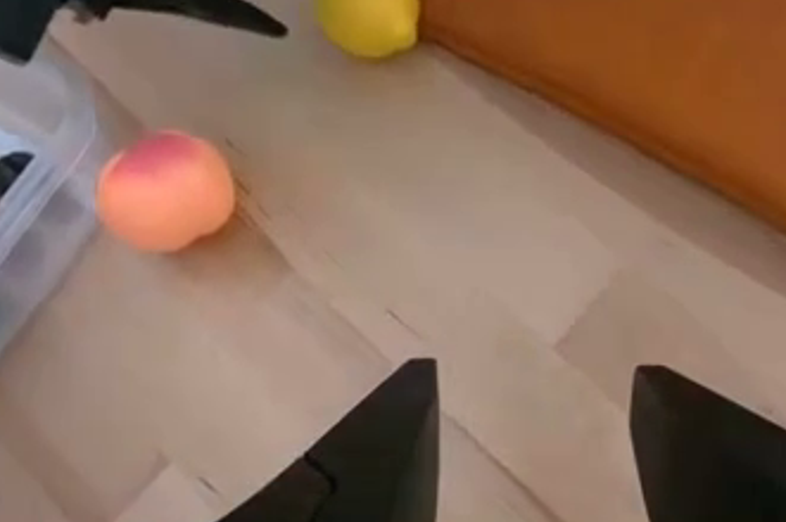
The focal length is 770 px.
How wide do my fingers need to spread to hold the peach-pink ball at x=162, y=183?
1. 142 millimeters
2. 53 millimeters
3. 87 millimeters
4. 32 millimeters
2.
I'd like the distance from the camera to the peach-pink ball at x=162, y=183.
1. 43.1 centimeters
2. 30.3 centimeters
2.
